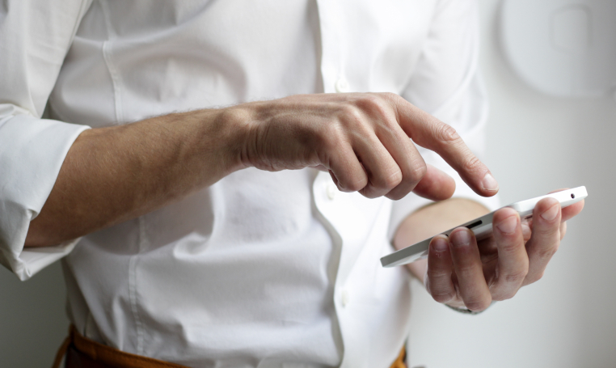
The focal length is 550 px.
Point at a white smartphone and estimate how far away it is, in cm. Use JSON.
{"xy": [481, 226], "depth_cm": 33.5}
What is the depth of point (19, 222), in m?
0.348
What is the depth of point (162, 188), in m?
0.377
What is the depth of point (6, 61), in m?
0.366
